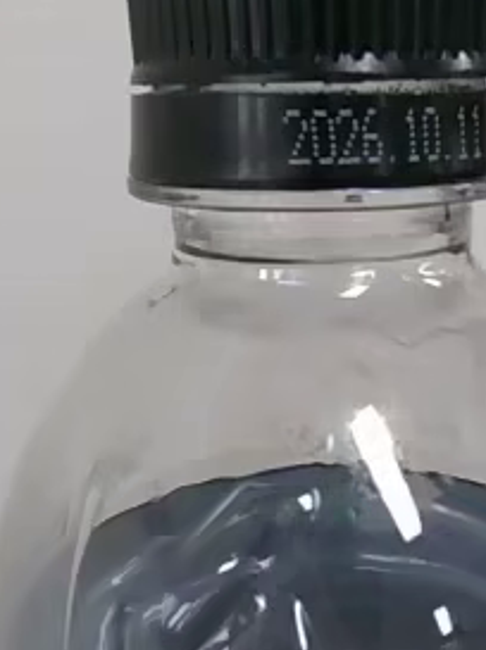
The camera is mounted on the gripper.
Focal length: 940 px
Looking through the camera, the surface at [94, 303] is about 0.269 metres away.
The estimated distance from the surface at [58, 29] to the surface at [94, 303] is 0.068 metres.
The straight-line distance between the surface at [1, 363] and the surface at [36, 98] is 0.067 metres.
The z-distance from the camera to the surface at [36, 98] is 0.253 metres.
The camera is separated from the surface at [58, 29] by 0.252 metres.
